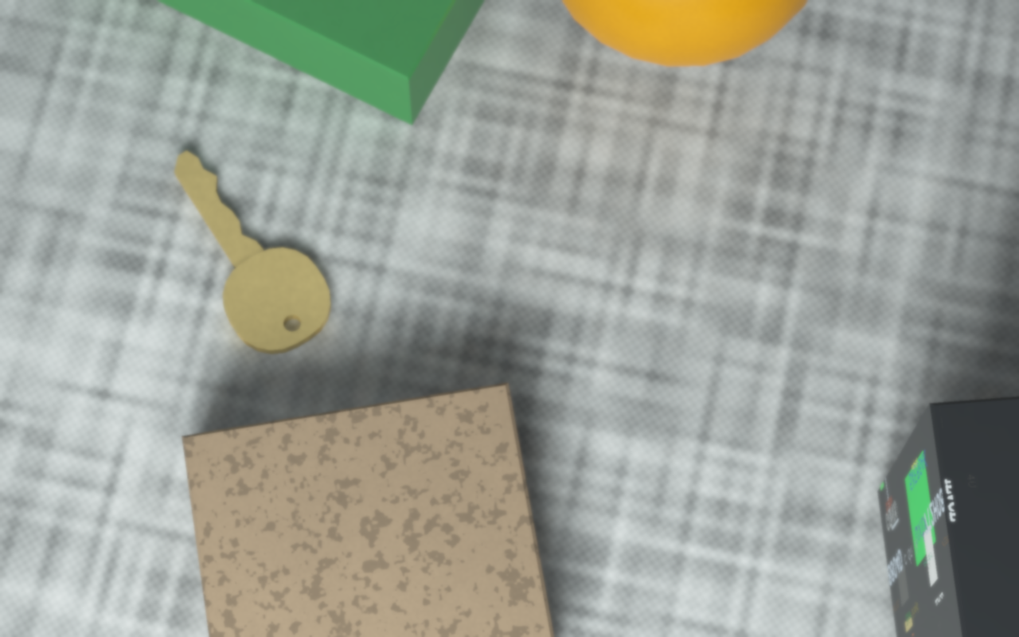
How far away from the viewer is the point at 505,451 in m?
0.533

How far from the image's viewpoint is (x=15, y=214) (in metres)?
0.573

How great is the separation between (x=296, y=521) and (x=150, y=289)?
7.3 cm

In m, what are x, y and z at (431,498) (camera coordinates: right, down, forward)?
(-0.017, 0.038, 0.530)

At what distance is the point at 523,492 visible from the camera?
53.0cm

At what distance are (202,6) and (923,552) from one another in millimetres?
210

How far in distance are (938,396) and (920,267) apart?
0.102 feet

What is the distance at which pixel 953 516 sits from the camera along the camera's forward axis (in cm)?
47.8

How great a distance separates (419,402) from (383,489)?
0.068ft

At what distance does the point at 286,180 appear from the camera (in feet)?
1.889

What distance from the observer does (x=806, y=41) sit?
23.13 inches

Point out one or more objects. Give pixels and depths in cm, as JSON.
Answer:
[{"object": "key", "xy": [259, 274], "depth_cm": 56.5}]

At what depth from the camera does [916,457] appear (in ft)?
1.652

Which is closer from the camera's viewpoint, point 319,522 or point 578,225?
point 319,522

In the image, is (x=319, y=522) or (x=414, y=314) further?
(x=414, y=314)

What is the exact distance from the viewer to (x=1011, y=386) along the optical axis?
56.1cm

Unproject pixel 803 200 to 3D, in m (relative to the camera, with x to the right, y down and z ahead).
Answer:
(0.068, -0.027, 0.575)
